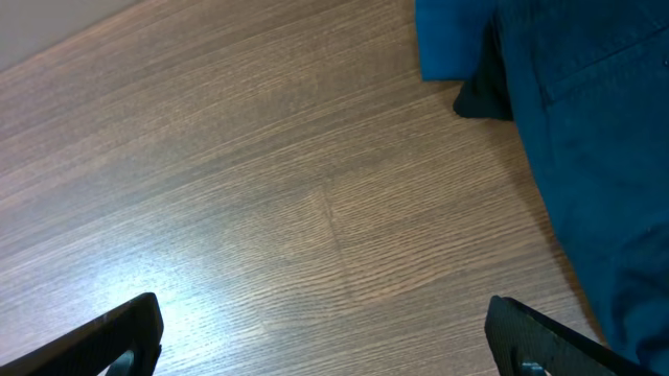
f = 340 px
I want to know the distance between the gripper fingertips and the blue garment at (452, 20). [meters]
Answer:
0.27 m
